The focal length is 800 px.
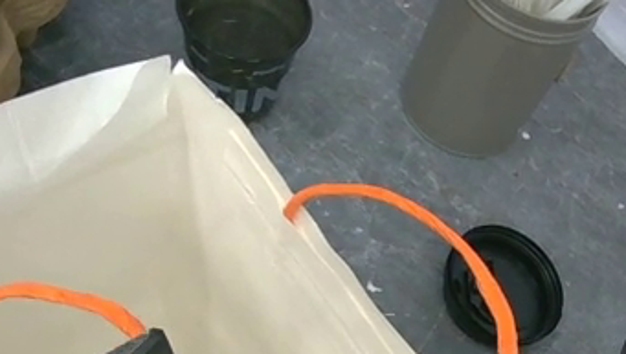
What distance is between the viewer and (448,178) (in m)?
0.617

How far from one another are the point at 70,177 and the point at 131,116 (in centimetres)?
3.0

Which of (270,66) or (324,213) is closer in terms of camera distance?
(270,66)

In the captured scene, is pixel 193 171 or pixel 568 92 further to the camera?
pixel 568 92

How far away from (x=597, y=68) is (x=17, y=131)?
0.577m

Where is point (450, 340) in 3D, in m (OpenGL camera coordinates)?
(0.097, -0.115, -0.543)

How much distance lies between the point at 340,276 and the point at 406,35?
466mm

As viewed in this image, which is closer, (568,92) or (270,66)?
(270,66)

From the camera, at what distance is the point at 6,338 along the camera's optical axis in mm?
316

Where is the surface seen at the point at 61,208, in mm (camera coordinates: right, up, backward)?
(-89, -12, -298)

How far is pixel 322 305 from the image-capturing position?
27.8 centimetres

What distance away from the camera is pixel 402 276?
0.564 m

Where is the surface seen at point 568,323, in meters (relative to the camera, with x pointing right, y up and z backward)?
(0.191, -0.109, -0.567)

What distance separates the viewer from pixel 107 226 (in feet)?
1.053

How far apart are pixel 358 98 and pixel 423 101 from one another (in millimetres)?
54

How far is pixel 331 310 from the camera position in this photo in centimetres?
27.4

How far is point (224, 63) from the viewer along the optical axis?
21.02 inches

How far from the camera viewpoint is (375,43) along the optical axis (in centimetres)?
68.0

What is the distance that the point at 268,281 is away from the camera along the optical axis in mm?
314

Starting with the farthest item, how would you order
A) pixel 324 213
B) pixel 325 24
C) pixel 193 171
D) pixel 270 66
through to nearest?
pixel 325 24, pixel 324 213, pixel 270 66, pixel 193 171

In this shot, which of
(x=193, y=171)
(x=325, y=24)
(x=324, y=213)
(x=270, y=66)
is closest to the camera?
(x=193, y=171)

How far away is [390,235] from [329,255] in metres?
0.329

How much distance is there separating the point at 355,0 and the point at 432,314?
293 millimetres
